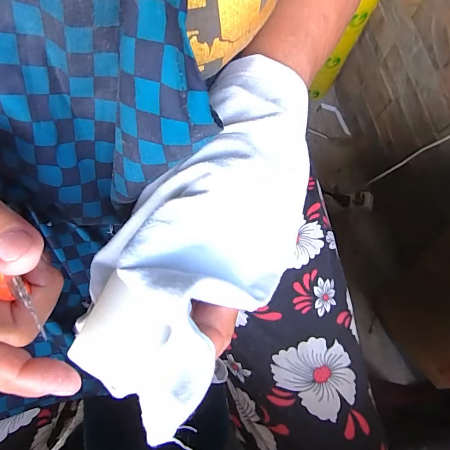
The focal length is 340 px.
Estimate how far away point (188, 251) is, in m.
0.124
